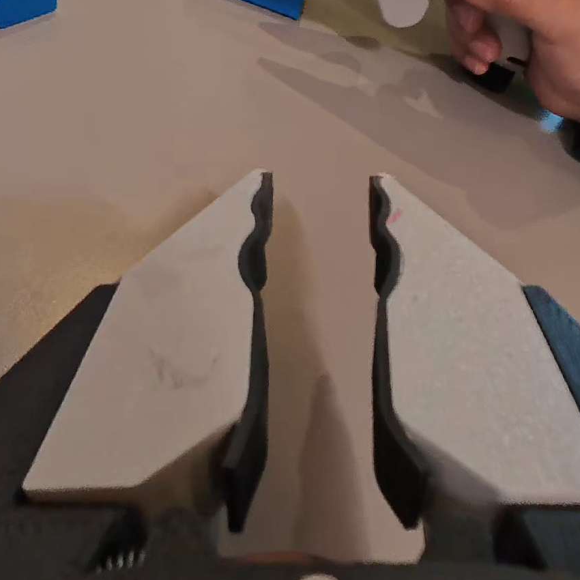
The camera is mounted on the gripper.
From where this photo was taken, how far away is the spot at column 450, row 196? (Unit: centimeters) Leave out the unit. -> 25.3
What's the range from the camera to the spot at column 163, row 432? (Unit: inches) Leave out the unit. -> 2.9
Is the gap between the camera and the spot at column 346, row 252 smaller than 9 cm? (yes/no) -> No
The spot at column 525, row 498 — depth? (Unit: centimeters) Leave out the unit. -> 6.5
